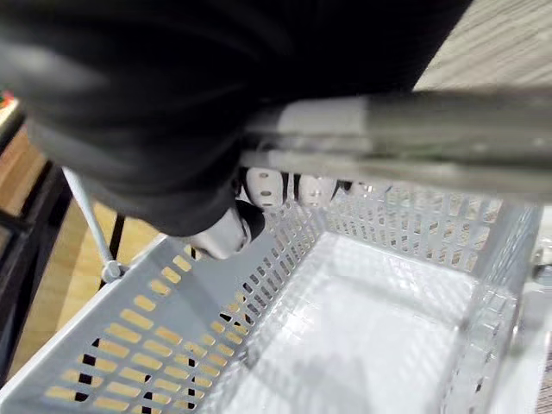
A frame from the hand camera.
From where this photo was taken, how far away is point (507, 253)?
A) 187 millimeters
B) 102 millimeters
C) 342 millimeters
A)
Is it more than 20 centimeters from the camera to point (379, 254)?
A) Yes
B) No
A)
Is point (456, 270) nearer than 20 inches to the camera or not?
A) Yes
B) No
A)
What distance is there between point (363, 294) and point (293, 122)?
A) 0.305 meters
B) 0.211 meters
A)
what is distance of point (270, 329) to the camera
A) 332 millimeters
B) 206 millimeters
A)
